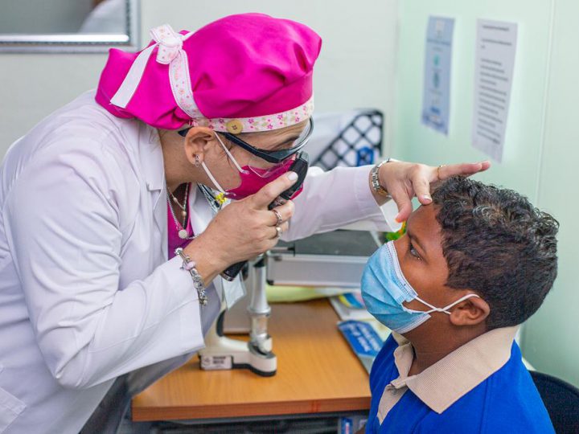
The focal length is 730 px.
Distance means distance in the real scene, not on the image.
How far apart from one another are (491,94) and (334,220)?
2.05ft

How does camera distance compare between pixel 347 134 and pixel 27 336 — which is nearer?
pixel 27 336

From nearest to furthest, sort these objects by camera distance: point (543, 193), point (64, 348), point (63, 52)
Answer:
point (64, 348)
point (543, 193)
point (63, 52)

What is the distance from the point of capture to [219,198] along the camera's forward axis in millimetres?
1510

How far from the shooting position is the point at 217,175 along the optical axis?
1394 millimetres

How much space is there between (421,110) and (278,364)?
120cm

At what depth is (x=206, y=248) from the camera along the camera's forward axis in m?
1.29

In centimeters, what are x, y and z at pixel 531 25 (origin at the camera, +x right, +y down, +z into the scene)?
(59, -47, 179)

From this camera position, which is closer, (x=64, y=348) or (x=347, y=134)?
(x=64, y=348)

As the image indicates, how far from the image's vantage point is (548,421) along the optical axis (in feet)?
4.00

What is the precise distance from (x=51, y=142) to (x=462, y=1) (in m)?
1.44

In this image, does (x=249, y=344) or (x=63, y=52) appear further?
(x=63, y=52)

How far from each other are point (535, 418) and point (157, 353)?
654mm

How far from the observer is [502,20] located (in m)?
1.94

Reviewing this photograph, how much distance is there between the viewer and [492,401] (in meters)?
1.20

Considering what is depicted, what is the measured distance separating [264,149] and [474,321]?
49 centimetres

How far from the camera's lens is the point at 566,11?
1.65 m

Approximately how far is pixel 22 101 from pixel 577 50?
5.92ft

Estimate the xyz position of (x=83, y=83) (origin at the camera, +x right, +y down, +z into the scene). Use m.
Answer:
(-0.72, -0.46, 2.52)

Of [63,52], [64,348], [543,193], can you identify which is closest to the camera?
[64,348]

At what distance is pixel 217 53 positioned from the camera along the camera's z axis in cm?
126

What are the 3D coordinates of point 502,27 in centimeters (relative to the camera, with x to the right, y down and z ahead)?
(56, -50, 193)

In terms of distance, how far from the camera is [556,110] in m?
1.70
